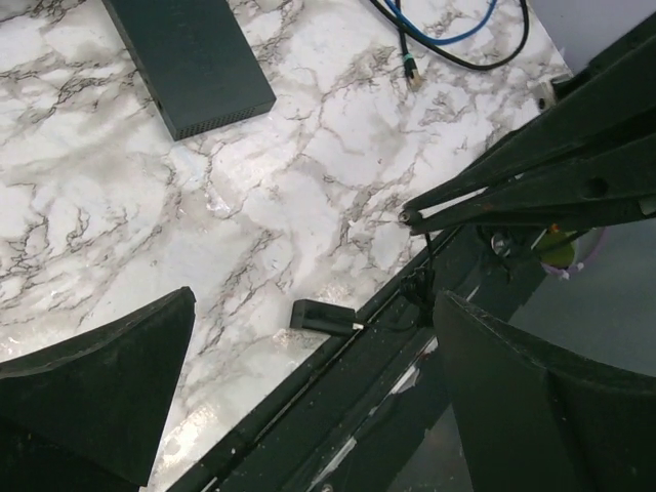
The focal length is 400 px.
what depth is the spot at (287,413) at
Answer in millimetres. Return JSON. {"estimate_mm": 360}
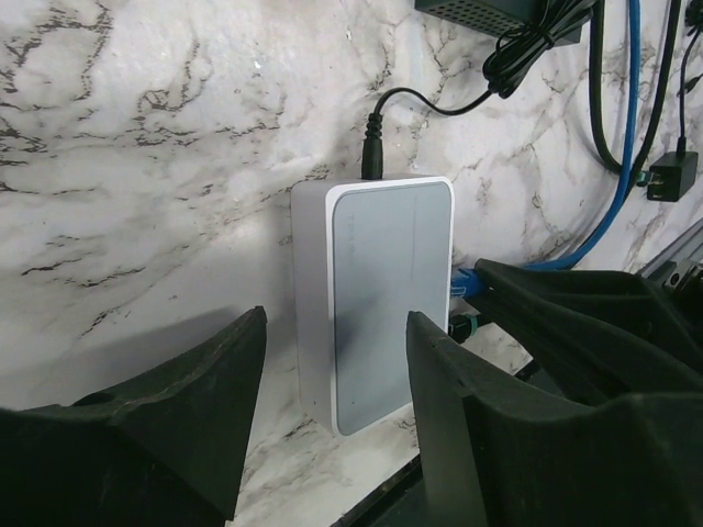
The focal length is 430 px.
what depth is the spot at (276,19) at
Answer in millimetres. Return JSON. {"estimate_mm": 141}
